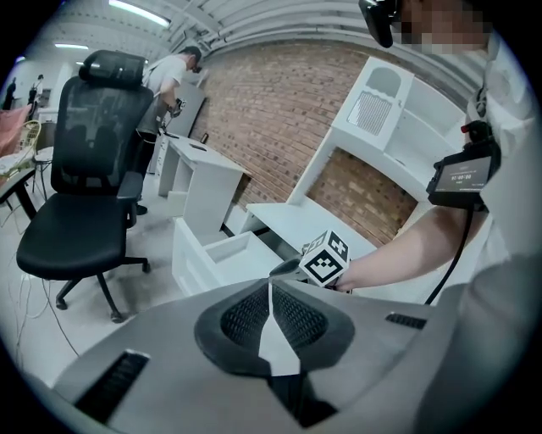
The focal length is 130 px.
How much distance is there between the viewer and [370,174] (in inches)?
29.48

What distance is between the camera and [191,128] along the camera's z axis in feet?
5.642

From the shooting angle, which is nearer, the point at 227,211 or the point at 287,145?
the point at 287,145

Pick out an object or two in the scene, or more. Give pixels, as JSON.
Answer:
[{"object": "black office chair", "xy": [84, 195]}]

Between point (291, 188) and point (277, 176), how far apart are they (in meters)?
0.175

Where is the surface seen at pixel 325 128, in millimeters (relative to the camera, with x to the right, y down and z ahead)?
(447, -712, 856)

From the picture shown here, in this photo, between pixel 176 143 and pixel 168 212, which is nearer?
pixel 176 143

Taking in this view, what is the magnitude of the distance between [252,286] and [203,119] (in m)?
2.386

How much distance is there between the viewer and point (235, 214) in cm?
136.7

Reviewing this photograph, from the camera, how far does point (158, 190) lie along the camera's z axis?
1.261 meters

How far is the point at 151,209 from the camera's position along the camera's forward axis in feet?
3.487

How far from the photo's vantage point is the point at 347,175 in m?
0.830

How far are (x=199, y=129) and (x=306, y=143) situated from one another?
174.2 cm

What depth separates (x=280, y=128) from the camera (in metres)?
1.033

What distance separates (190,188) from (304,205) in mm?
837

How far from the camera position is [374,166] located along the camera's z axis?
666mm

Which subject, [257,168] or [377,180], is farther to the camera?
[257,168]

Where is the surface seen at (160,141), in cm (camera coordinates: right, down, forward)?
(-157.9, -110.5, 135.1)
